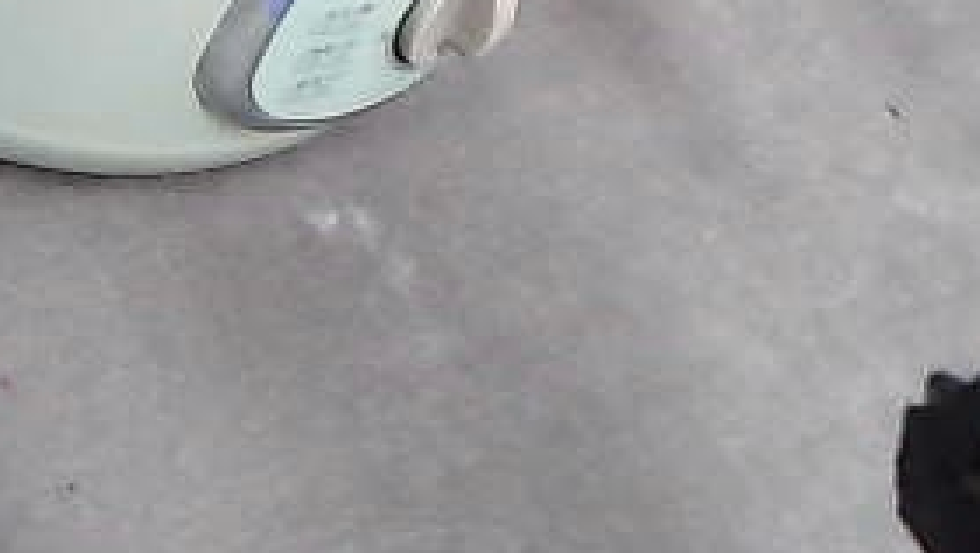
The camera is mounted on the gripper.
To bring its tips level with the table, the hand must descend 227 mm.
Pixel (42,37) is 71 mm above the table.
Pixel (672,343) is 0 mm above the table.
